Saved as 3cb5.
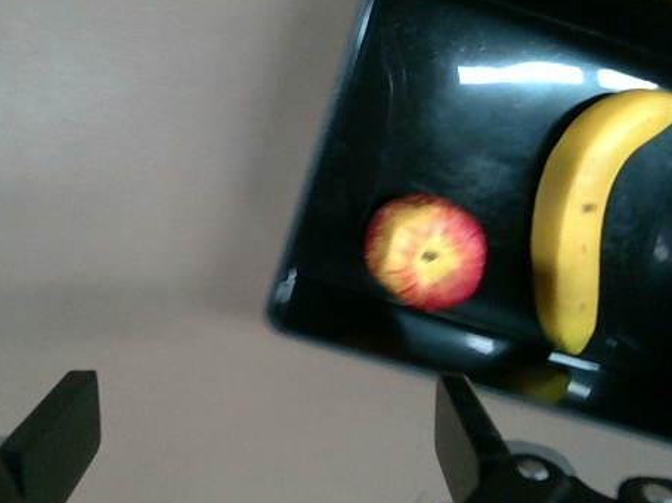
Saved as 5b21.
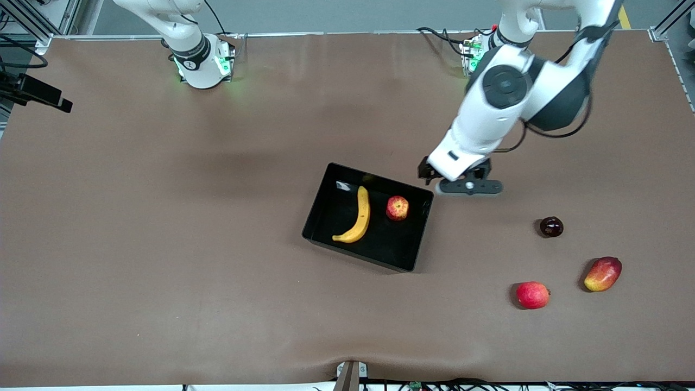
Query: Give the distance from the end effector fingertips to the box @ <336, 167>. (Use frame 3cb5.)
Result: 25 centimetres
